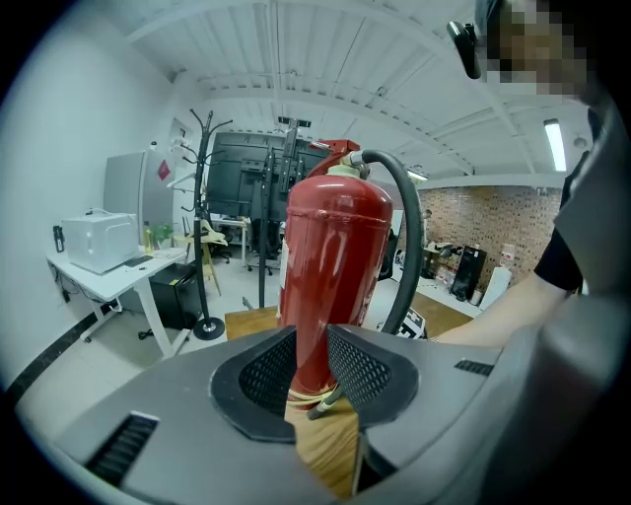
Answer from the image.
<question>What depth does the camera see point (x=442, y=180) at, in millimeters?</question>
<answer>about 3117 mm</answer>
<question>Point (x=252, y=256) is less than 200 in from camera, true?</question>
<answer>yes</answer>
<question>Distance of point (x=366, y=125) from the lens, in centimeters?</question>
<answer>about 228.8 cm</answer>
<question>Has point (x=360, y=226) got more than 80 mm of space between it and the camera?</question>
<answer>yes</answer>
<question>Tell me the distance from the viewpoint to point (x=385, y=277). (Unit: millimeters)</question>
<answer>about 1831 mm</answer>
